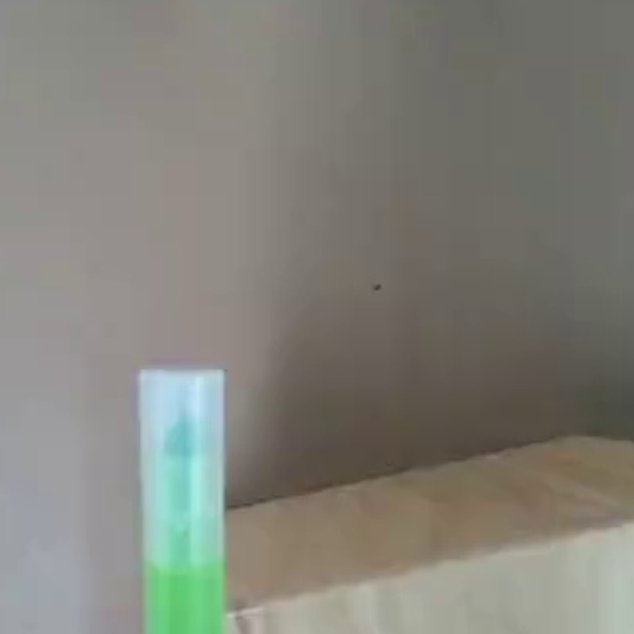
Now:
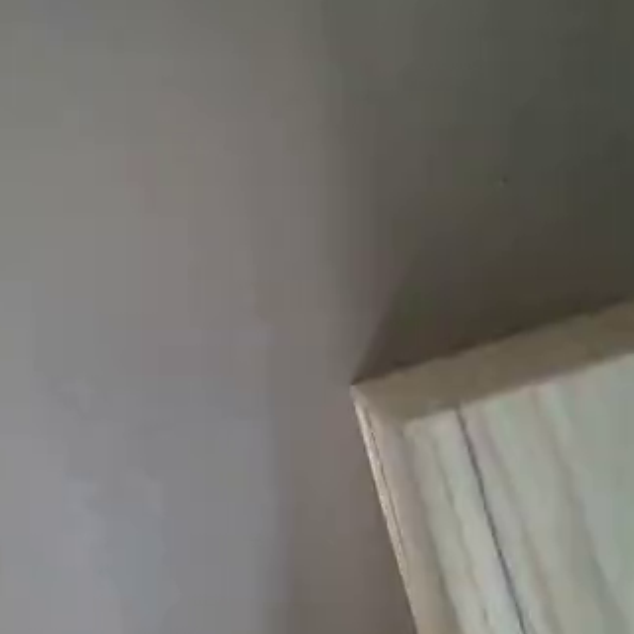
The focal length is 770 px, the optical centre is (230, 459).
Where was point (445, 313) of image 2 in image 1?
[297, 445]
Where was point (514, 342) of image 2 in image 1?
[369, 492]
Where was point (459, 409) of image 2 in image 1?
[240, 612]
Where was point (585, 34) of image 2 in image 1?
[474, 146]
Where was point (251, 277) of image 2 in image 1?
[68, 382]
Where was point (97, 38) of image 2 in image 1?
out of view
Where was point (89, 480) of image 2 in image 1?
out of view
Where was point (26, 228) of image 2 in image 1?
out of view
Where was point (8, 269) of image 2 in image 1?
out of view
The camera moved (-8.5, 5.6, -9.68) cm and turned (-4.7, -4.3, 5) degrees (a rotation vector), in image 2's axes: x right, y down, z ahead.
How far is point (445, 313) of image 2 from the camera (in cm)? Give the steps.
Match in image 1: (297, 445)
Lens distortion: small
With the camera's turn undone = (297, 445) rotated by (4.7, 4.3, -5) degrees = (352, 373)
Parallax in x = 352 - 445 = -93 px
Pixels from centre = 352 - 230 = 122 px
Depth = (focal length · move right - pixels from centre · move ahead) / parallax = (770 · (-8.5) - 122 · (-9.68)) / (-93) = (-6545 - (-1180.96)) / (-93) = -5364.04 / (-93) = 57.7 cm
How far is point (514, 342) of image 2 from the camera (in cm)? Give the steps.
Match in image 1: (369, 492)
Lens distortion: small
With the camera's turn undone = (369, 492) rotated by (4.7, 4.3, -5) degrees = (429, 414)
Parallax in x = 429 - 514 = -85 px
Pixels from centre = 429 - 230 = 199 px
Depth = (focal length · move right - pixels from centre · move ahead) / parallax = (770 · (-8.5) - 199 · (-9.68)) / (-85) = (-6545 - (-1926.32)) / (-85) = -4618.68 / (-85) = 54.3 cm
